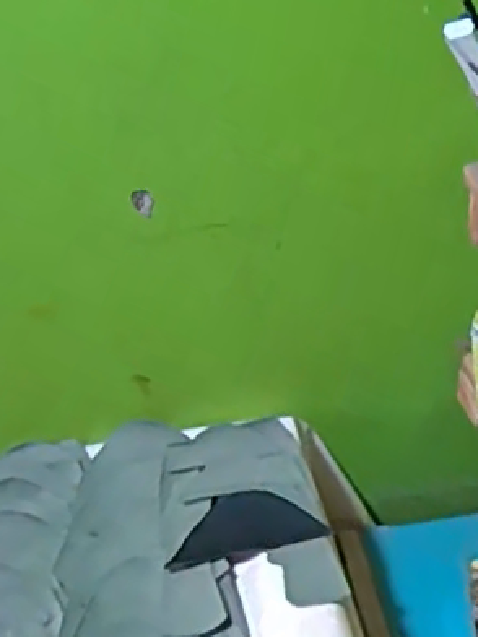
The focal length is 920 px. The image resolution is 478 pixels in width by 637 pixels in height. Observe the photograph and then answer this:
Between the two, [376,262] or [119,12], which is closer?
[119,12]

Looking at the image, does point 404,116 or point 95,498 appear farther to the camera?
point 95,498

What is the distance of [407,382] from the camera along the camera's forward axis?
1000 millimetres

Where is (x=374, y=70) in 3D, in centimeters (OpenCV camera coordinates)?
(12.5, -22.6, 81.4)

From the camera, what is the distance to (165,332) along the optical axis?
0.946m

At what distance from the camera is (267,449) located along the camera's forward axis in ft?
3.051

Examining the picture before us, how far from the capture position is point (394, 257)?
3.034 ft

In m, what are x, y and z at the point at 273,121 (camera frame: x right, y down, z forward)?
(0.032, -0.183, 0.833)

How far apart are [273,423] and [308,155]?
11.09 inches

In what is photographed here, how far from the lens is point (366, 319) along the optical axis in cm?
96.0

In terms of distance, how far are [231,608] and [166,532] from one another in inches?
4.04

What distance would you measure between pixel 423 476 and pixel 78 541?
0.390 meters

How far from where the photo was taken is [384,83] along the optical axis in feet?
2.695

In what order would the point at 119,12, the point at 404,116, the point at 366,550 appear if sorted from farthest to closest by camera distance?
1. the point at 366,550
2. the point at 404,116
3. the point at 119,12

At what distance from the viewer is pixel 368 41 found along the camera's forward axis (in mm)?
799

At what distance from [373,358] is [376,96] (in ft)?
0.953

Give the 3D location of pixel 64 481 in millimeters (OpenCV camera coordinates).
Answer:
(-173, 159, 951)

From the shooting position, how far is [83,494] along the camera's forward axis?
93.7 centimetres

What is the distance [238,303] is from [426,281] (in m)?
0.194

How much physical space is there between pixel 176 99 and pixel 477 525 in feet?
1.907

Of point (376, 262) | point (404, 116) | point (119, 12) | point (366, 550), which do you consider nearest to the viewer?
point (119, 12)

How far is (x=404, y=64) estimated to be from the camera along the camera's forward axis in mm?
813
